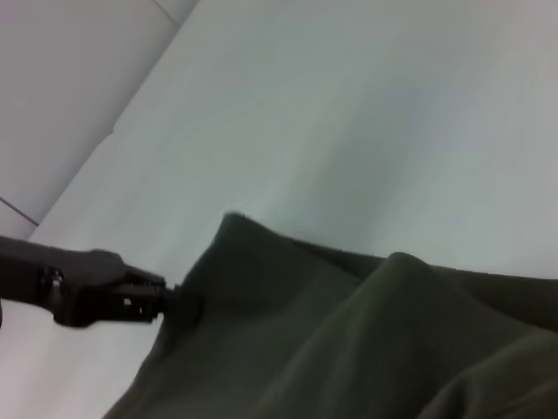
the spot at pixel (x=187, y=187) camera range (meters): 0.574
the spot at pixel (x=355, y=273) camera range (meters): 0.344
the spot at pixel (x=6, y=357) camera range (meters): 0.612
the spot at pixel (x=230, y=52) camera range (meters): 0.739
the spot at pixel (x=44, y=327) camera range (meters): 0.599
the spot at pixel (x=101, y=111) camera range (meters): 0.907
